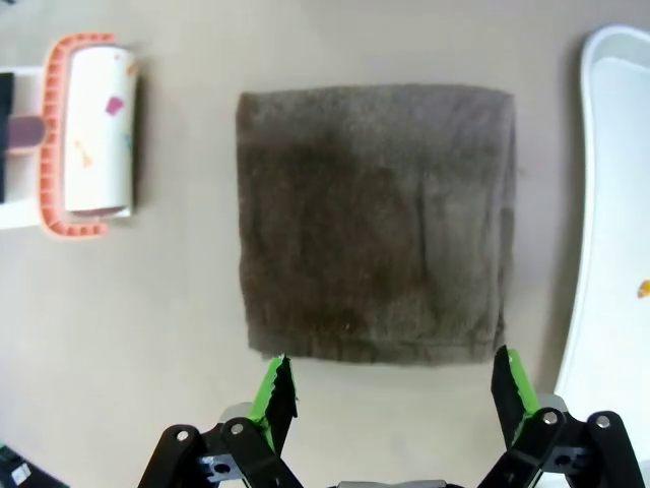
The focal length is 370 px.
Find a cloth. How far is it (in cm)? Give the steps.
Location: (376, 219)
Endpoints: (376, 85), (376, 362)
Apparent span = 362 - 85 = 277 px
True span ≈ 15.5 cm
Depth = focal length × true span / apparent span = 370 × 15.5 / 277 = 20.7 cm
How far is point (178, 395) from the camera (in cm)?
25.8
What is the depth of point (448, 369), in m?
0.217
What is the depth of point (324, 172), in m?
0.200
